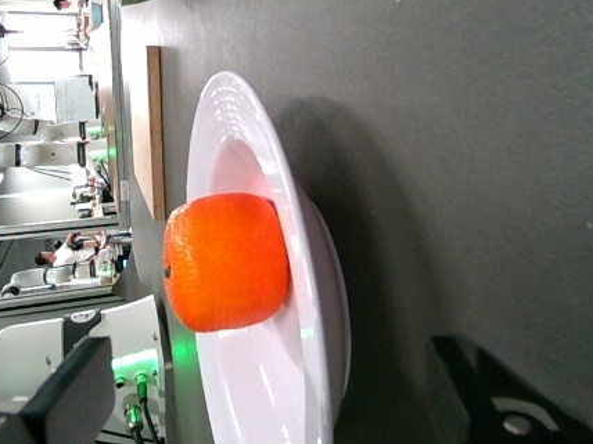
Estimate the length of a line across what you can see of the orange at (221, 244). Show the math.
Real span ≈ 6.3 cm
Endpoints: (214, 195), (234, 326)
Apparent span = √((234 - 214)² + (326 - 195)²) = 133 px
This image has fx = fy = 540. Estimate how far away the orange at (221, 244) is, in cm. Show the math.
Distance = focal length · real span / apparent span = 540 · 6.3 / 133 = 25.6 cm
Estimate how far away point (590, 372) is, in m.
0.111
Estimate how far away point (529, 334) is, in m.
0.126
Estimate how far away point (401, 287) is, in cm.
17.7
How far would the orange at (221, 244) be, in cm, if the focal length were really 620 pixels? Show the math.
Distance = focal length · real span / apparent span = 620 · 6.3 / 133 = 29.4 cm
